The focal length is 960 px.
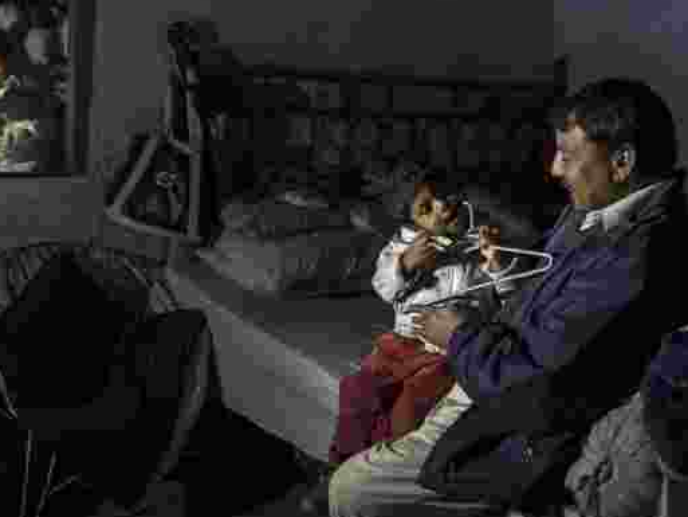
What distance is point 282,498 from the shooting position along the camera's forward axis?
11.6 feet

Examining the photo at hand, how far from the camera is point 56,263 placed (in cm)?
379

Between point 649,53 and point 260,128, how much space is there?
2026 mm

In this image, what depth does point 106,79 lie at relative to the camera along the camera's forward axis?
165 inches

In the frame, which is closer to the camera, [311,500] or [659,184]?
[659,184]

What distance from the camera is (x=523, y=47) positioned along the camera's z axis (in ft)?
17.3

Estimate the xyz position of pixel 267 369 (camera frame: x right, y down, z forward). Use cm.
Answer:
(-26, 38, 333)

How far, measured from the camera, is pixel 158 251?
172 inches

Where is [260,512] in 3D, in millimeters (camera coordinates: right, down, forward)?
(-294, 897, 3428)

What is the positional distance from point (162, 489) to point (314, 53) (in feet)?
7.27

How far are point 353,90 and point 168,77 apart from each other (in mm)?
961

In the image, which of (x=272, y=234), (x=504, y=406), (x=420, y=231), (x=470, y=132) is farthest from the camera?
(x=470, y=132)

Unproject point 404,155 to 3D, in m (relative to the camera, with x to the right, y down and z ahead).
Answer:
(0.30, -0.52, 4.75)

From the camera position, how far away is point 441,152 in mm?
4931

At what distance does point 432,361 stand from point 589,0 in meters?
3.09

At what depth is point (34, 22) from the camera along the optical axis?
394 cm

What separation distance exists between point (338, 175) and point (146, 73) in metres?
1.00

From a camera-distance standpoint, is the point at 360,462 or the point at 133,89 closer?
the point at 360,462

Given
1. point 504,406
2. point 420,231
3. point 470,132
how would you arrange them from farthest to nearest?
point 470,132
point 420,231
point 504,406

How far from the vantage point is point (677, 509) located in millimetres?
1915

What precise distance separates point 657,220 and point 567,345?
0.33 meters

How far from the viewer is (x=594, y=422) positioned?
6.87 feet
